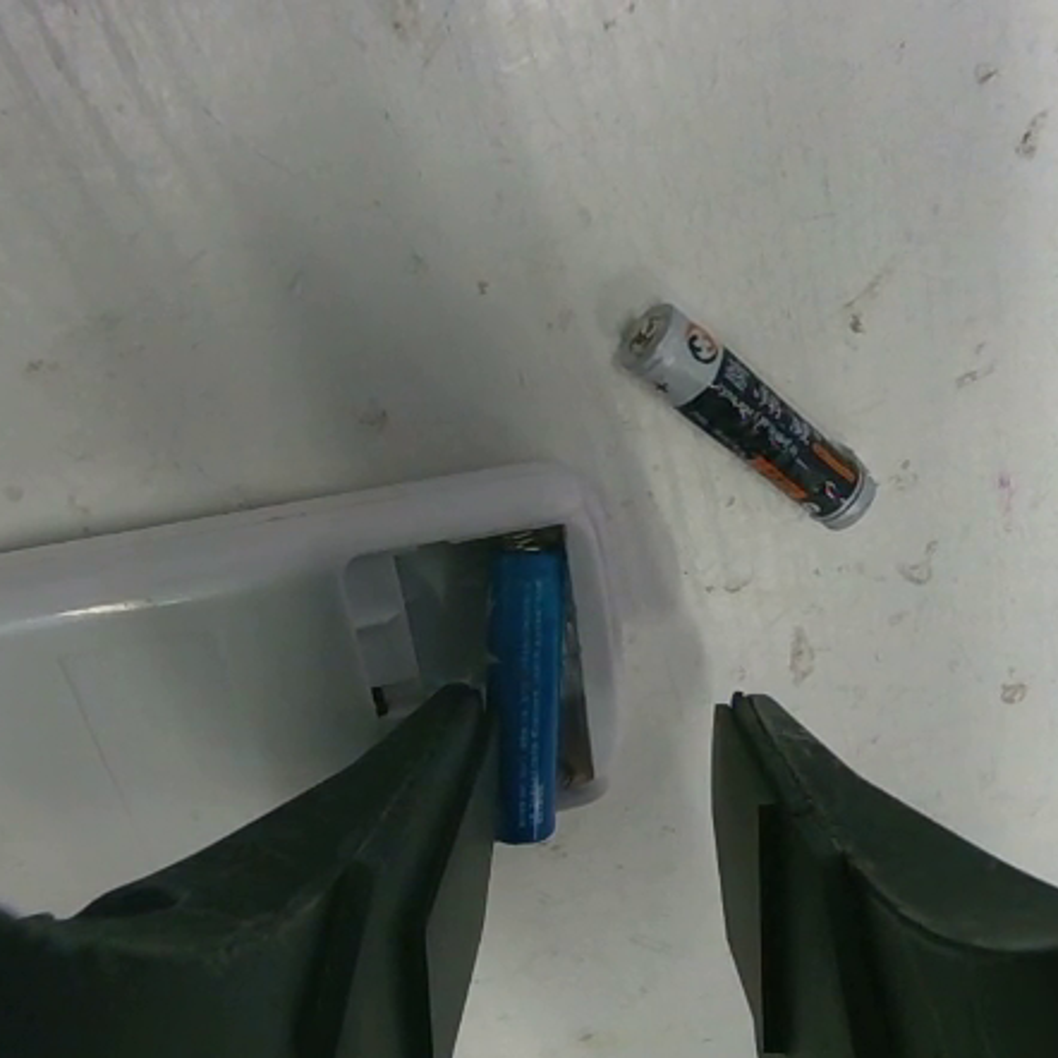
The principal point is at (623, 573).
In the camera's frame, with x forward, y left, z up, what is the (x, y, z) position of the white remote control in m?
0.127, 0.071, -0.015
